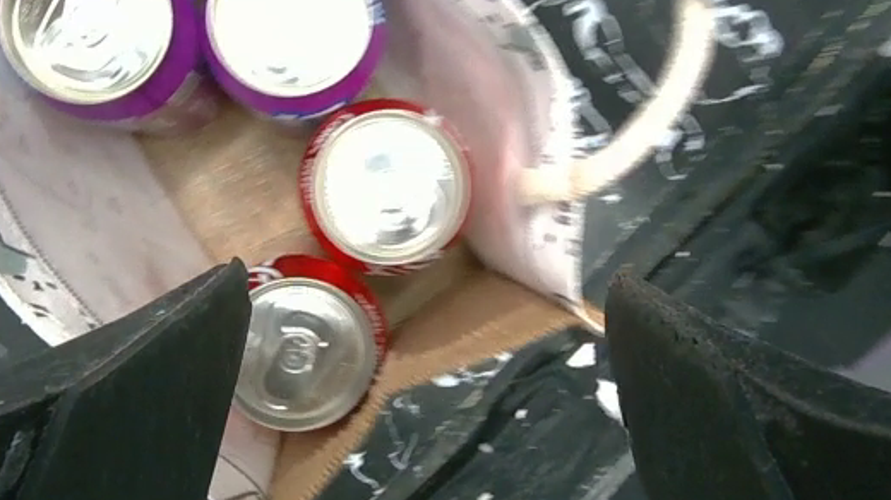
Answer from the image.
In the photo, does the red can located at (384, 175) appear to the left of the hand? Return a boolean.
True

Is the purple can located at (98, 17) rightward of where the gripper currently is? Return a boolean.
False

How far does the arm still need to advance before the fingertips are even with the bag located at (84, 220) in mm? Digits only.
71

